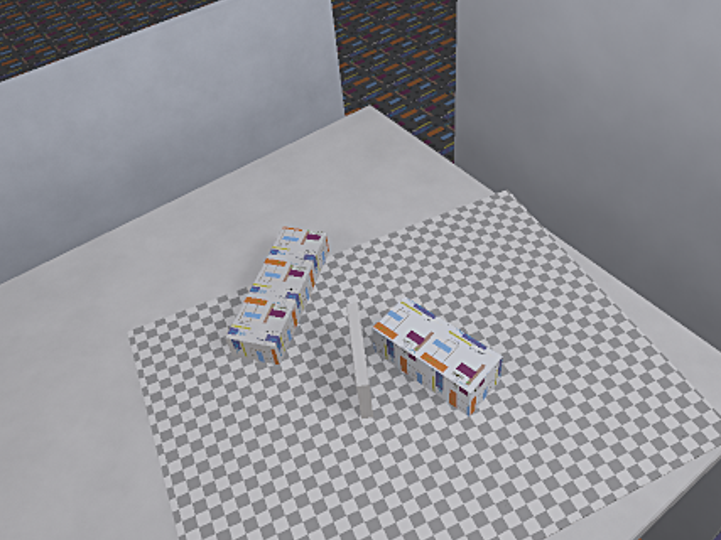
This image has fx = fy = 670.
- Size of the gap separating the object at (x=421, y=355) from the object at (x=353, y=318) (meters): 0.01
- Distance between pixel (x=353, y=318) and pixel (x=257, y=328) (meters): 0.11
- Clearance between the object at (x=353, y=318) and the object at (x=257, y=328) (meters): 0.07
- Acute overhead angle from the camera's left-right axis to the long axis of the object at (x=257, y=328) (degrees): 74
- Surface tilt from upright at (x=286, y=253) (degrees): 90
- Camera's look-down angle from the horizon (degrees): 47
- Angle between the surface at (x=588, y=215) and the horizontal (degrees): 90
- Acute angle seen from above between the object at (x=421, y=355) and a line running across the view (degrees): 42
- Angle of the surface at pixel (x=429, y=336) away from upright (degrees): 90
